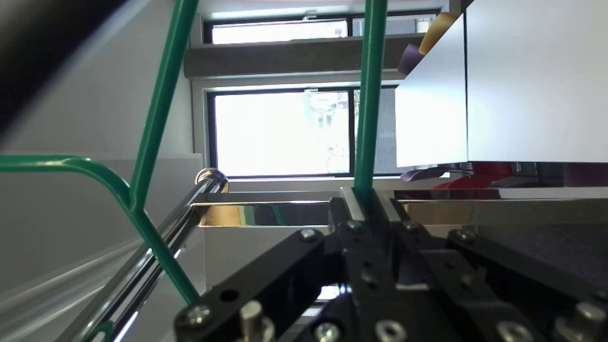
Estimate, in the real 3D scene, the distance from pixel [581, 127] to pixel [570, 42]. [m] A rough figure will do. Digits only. 0.3
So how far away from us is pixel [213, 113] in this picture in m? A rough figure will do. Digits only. 4.1
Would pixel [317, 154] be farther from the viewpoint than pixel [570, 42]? Yes.
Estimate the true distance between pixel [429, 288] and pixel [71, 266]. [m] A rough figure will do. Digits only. 1.8
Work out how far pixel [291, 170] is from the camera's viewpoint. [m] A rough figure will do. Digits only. 4.0
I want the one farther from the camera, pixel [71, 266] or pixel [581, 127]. pixel [71, 266]
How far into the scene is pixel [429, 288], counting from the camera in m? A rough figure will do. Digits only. 0.1
